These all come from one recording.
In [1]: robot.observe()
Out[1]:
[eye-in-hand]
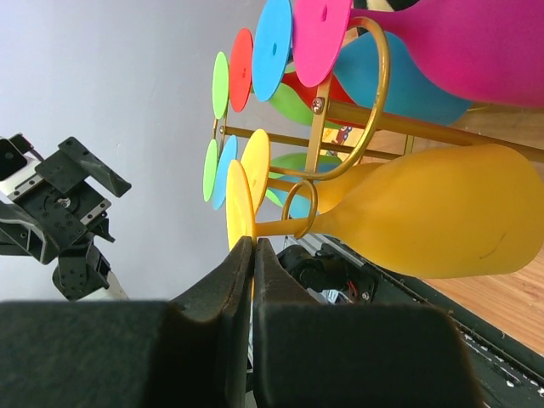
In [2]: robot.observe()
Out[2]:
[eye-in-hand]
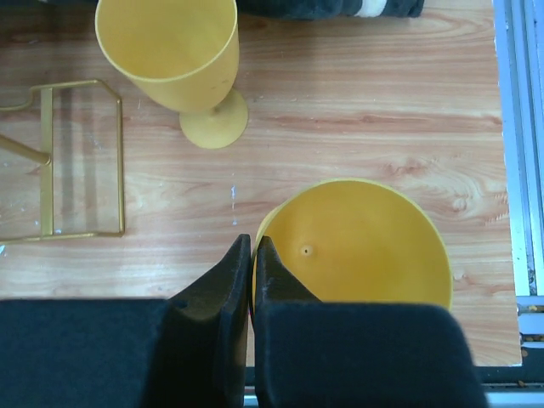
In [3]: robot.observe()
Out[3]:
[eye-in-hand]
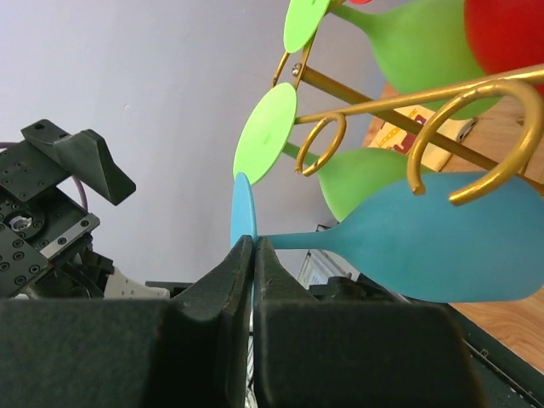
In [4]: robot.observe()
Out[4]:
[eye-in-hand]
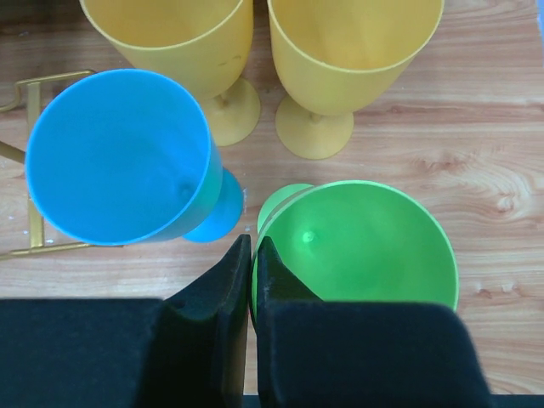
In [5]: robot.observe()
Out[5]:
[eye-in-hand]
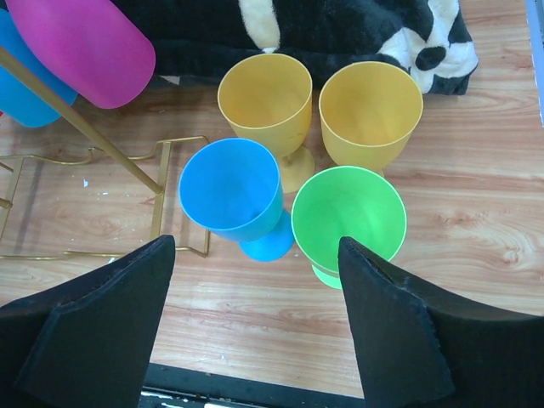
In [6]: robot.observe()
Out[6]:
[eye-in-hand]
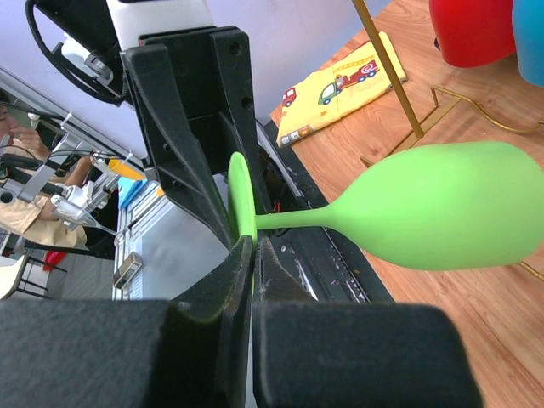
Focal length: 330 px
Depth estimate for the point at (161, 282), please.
approx. 78.7 cm
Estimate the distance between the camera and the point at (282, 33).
approx. 77.6 cm
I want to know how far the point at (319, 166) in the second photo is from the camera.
approx. 35.3 cm
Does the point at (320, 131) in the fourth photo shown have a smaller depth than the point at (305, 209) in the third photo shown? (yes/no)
yes
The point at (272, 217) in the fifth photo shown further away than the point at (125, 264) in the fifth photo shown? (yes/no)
yes
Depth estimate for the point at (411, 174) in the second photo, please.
approx. 35.1 cm
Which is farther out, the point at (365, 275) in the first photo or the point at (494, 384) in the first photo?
the point at (365, 275) in the first photo
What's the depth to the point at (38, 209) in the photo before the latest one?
approx. 49.9 cm
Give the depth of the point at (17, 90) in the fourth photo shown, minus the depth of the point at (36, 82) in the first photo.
-38.7 cm
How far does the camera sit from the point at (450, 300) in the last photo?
approx. 38.5 cm
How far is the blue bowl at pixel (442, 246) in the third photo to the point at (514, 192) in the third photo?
approx. 5.2 cm
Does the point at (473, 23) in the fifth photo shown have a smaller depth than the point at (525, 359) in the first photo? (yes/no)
no
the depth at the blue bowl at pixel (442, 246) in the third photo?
approx. 16.9 cm
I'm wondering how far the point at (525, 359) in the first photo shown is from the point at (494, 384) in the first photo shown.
approx. 5.3 cm
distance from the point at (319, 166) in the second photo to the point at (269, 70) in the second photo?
approx. 12.0 cm
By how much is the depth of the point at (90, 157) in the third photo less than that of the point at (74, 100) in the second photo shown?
14.7 cm
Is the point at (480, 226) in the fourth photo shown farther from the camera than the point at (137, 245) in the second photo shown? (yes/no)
no
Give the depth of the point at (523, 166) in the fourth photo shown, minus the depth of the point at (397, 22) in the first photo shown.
11.0 cm
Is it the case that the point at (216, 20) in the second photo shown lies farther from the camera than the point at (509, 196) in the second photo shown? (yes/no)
no
